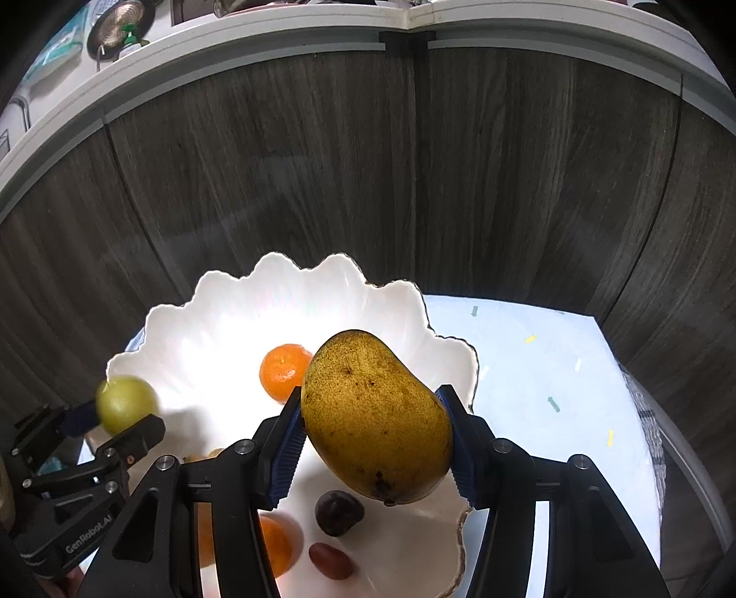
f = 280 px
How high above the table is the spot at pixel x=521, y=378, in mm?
0 mm

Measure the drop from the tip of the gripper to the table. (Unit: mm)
82 mm

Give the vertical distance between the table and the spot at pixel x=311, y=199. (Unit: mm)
44 mm

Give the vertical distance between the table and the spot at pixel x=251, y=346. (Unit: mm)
28 mm

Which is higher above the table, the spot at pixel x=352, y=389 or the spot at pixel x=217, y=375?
the spot at pixel x=352, y=389

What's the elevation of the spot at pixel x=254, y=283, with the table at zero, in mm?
67 mm

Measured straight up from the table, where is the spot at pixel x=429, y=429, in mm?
114 mm

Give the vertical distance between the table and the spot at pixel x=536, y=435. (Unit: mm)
0 mm

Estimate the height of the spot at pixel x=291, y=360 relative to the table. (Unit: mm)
49 mm

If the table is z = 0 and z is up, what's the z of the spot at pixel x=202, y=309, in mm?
65 mm

